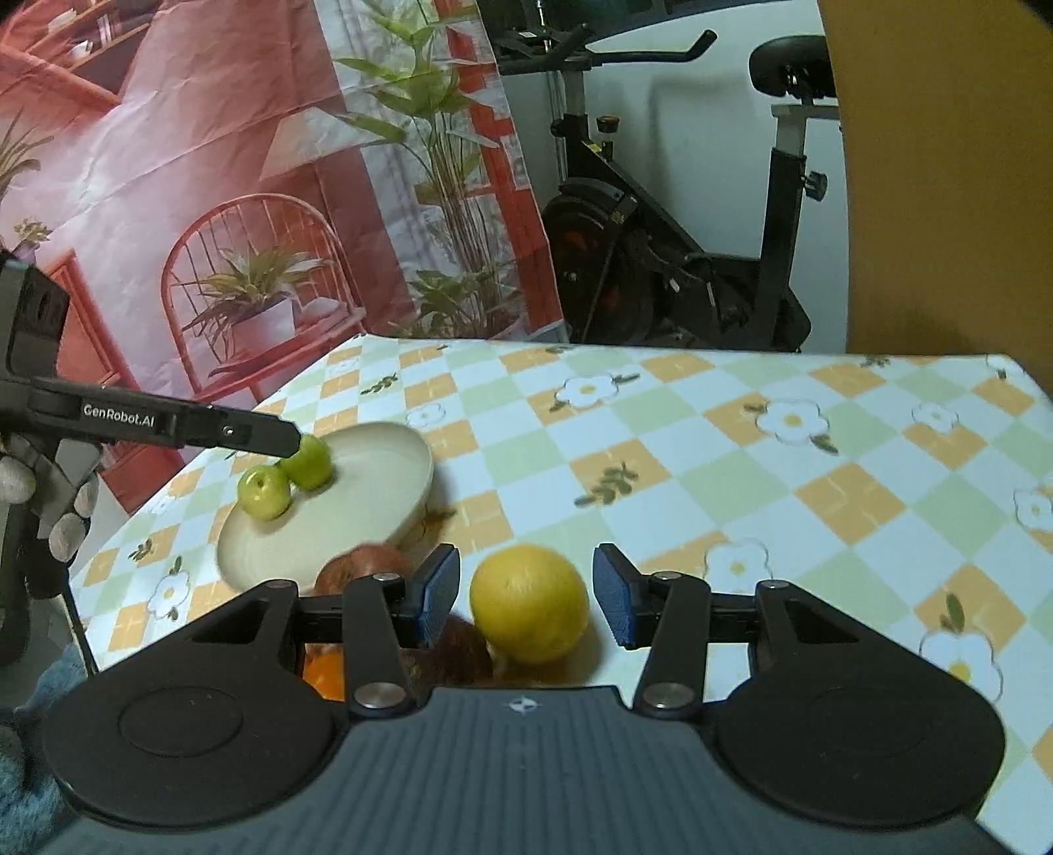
- Which object has less sideways clearance from the picture's left border, the yellow fruit at [528, 598] or the green apple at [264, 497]?
[A] the green apple
[B] the yellow fruit
- A
- To carry something from the green apple over to the yellow fruit at [528, 598], which direction in the camera image does the arm travel, left or right?
[A] left
[B] right
- B
- Is `depth(the yellow fruit at [528, 598]) - depth(the green apple)` negative or positive?
[A] negative
[B] positive
- A
